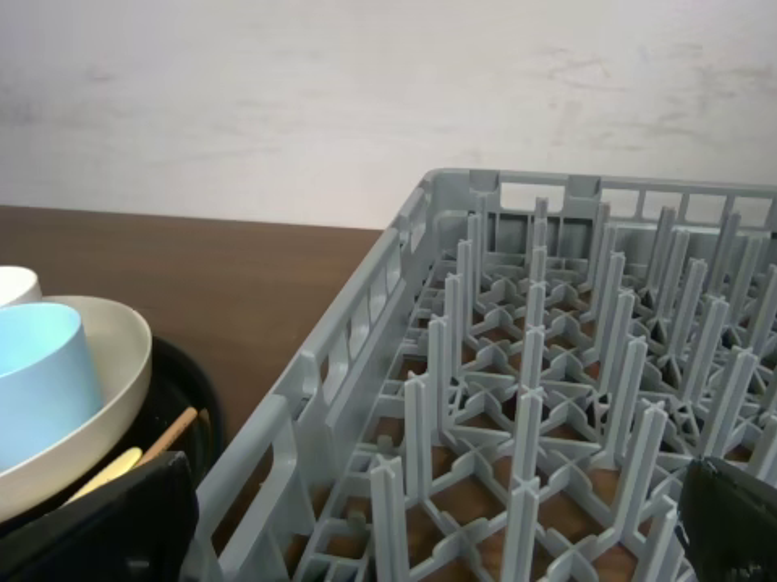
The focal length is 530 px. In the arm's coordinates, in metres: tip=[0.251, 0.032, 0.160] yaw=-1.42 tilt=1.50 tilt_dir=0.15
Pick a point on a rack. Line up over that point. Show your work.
Rack: at (606, 356)
Spot straight below the gripper: below the image
Error right in the image: about 0.109 m
Error up in the image: about 0.218 m
Image right, in the arm's axes = (cos(yaw), sin(yaw)) = (cos(-1.42), sin(-1.42)) = (0.150, -0.989)
Image up, in the arm's axes = (-sin(yaw), cos(yaw)) = (0.989, 0.150)
Move = error right * image right + error up * image up = 0.109 * (0.150, -0.989) + 0.218 * (0.989, 0.150) = (0.232, -0.075) m
Target = tip + move = (0.251, 0.032) + (0.232, -0.075) = (0.483, -0.043) m
Distance to move = sqrt(0.232^2 + (-0.075)^2) = 0.244 m
Lined up already (within 0.02 m)? 0.244 >= 0.02, so no
